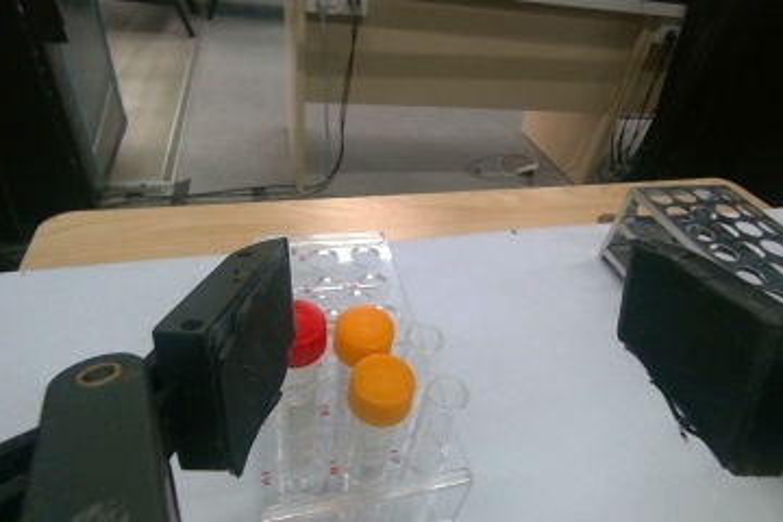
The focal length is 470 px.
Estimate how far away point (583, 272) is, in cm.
40.6
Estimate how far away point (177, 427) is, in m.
0.067
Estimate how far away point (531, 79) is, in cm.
160.7
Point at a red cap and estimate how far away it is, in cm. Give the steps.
Location: (307, 349)
Edge pixels: (307, 303), (307, 364)
Size in pixels = 364 - 303 = 61 px
Physical size ~ 2.0 cm
Distance = focal length * physical size / size in pixels = 470 * 2.0 / 61 = 15.4 cm
